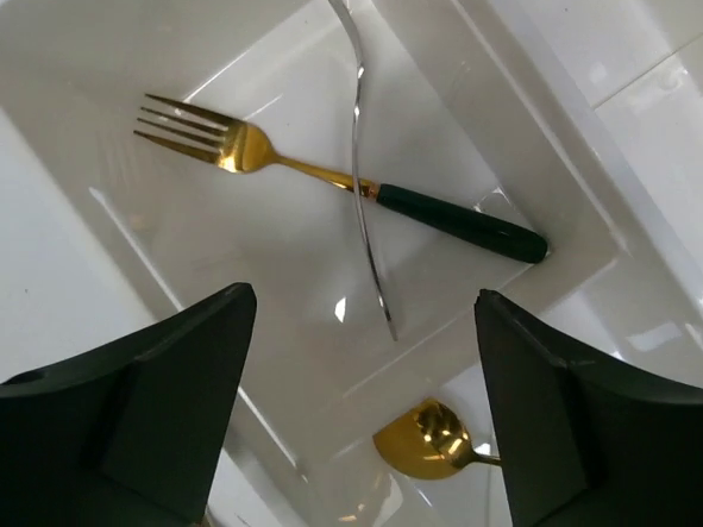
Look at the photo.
**How far apart are the fingertips and the gold fork at pixel (x=236, y=145)?**
10.8 cm.

**gripper to the gold spoon at pixel (x=426, y=444): go left or go right?**
Right.

**Guess how far the gold spoon at pixel (x=426, y=444) is from the lens.**
21.8 cm.

